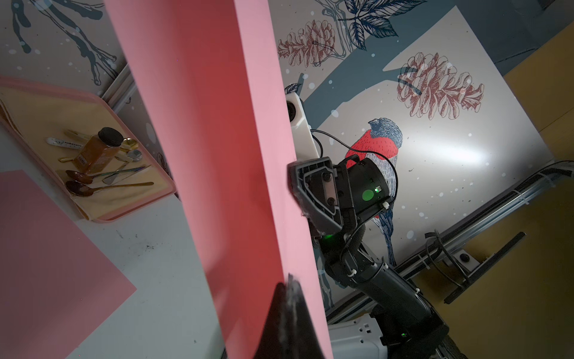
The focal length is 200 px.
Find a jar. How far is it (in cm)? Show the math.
Location: (98, 151)
Opposite edges: (81, 172), (116, 130)
Span in the image = sqrt((116 - 81)**2 + (172 - 130)**2) = 55 px
Real span ~ 11.7 cm
Depth = focal length * real span / span in the image = 200 * 11.7 / 55 = 42.5 cm
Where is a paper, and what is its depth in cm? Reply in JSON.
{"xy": [64, 287], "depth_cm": 32.3}
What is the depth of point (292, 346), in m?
0.061
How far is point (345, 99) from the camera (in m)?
0.602
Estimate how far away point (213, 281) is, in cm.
11.1
